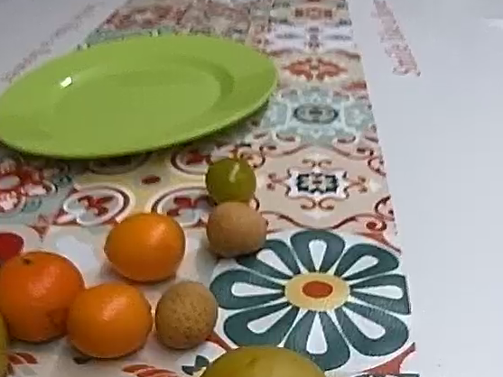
true width of the small brown fruit @ [186, 316] (centimeters): 2.5
further back: the green plate @ [126, 96] or the small brown fruit @ [186, 316]: green plate
